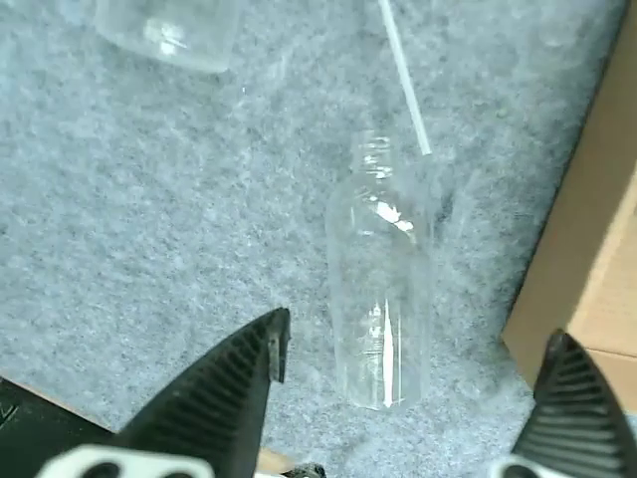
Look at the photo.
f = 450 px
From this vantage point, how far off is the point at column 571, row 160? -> approximately 17.9cm
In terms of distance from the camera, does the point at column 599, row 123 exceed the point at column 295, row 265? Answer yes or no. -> no
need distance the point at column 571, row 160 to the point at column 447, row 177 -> approximately 4.8cm
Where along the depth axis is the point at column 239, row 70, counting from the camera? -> approximately 17.0cm
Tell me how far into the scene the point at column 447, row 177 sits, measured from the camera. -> approximately 18.3cm
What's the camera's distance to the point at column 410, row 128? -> approximately 17.7cm
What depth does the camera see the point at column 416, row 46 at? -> approximately 16.5cm
